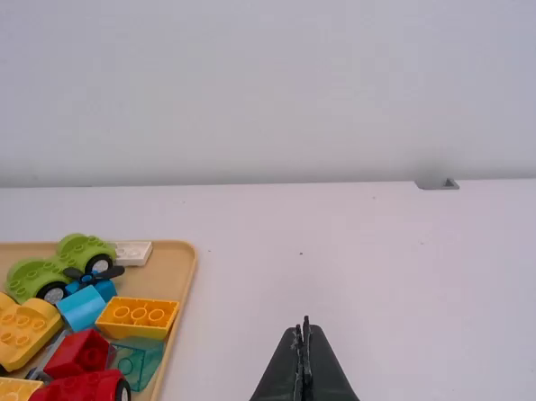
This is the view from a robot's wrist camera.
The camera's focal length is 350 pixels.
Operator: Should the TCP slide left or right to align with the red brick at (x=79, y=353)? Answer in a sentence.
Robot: The red brick at (x=79, y=353) lies to the gripper's left.
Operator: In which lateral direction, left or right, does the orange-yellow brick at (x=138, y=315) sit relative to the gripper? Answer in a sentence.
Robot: In this image, the orange-yellow brick at (x=138, y=315) sits on the gripper's left.
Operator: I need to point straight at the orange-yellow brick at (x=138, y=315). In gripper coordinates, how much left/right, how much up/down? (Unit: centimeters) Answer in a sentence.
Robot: To center the orange-yellow brick at (x=138, y=315) on the tool axis, the gripper moves 13.9 centimeters to the left and 13.9 centimeters down.
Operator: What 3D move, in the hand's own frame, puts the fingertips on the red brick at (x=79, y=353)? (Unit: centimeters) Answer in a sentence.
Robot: The TCP reaches the red brick at (x=79, y=353) after a tool-frame translation of 16.5 centimeters to the left, 13.6 centimeters down and 12.3 centimeters forward.
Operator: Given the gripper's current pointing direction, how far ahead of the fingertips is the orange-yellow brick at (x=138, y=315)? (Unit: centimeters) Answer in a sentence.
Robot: For the fingertips to be even with the orange-yellow brick at (x=138, y=315), the arm must advance 16.9 centimeters.
